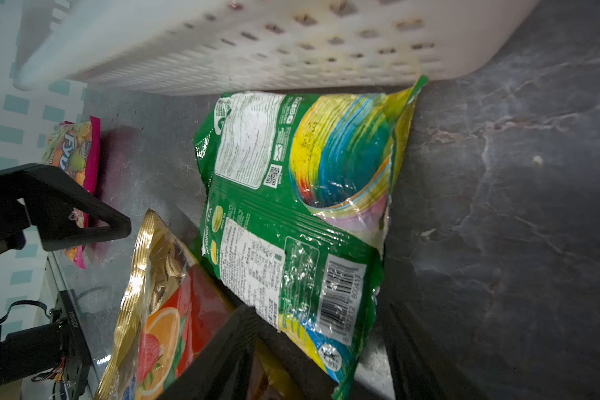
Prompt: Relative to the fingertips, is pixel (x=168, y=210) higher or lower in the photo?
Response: Higher.

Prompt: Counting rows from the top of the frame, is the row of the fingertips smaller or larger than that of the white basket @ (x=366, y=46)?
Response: Larger.

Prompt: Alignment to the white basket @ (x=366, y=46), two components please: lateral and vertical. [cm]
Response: Right by 1 cm, then up by 9 cm.

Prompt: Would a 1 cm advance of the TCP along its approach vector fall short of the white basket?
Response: Yes.

